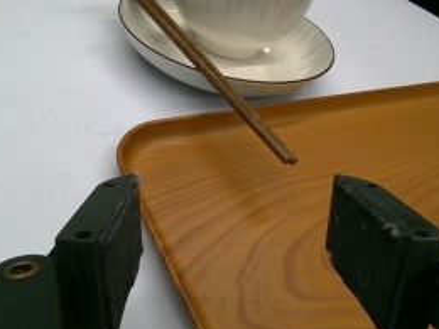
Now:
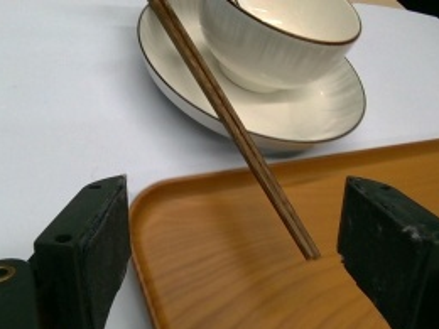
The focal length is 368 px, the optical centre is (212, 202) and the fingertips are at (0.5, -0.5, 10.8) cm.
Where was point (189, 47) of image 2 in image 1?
[168, 21]
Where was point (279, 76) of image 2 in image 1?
[251, 35]
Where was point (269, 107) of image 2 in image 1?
[247, 68]
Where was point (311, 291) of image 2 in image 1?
[298, 204]
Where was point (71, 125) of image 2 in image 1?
[67, 92]
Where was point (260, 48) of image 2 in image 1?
[226, 6]
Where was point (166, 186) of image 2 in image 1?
[153, 126]
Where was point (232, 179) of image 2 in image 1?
[216, 119]
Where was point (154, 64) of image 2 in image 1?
[139, 37]
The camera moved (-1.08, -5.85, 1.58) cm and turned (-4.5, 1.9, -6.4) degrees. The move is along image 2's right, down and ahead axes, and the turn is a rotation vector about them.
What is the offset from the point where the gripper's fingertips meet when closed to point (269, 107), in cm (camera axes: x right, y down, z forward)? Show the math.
Same point in image 1: (247, 68)
Lens distortion: small
Without the rotation = (247, 68) rotated by (4.5, -1.9, 6.4) degrees = (252, 39)
Disparity in y = 39 - 107 = -68 px
Pixels from centre = 39 - 202 = -163 px
Depth = (focal length · move down - pixels from centre · move ahead) / disparity = (368 · (-5.85) - (-163) · 1.58) / (-68) = (-2152.8 - (-257.54)) / (-68) = -1895.26 / (-68) = 27.9 cm
Right of the camera = (x - centre x) · depth / focal length = (269 - 212) · 27.9 / 368 = 4.3 cm
Down from the camera = (y - centre y) · depth / focal length = (107 - 202) · 27.9 / 368 = -7.2 cm
Offset = (right, down, depth) - fingertips = (4.3, -7.2, 27.9) - (0.5, -0.5, 10.8) = (3.8, -6.7, 17.1) cm
If I closed now, would that point be between the fingertips? no
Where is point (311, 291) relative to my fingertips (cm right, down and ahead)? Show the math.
Same point in image 1: (298, 204)
Lens distortion: small
Without the rotation = (298, 204) rotated by (4.5, -1.9, 6.4) degrees = (286, 184)
Disparity in y = 184 - 291 = -107 px
Pixels from centre = 184 - 202 = -18 px
Depth = (focal length · move down - pixels from centre · move ahead) / disparity = (368 · (-5.85) - (-18) · 1.58) / (-107) = (-2152.8 - (-28.44)) / (-107) = -2124.36 / (-107) = 19.9 cm
Right of the camera = (x - centre x) · depth / focal length = (311 - 212) · 19.9 / 368 = 5.4 cm
Down from the camera = (y - centre y) · depth / focal length = (291 - 202) · 19.9 / 368 = 4.8 cm
Offset = (right, down, depth) - fingertips = (5.4, 4.8, 19.9) - (0.5, -0.5, 10.8) = (4.9, 5.3, 9.1) cm
If I closed now, would that point be between the fingertips? no
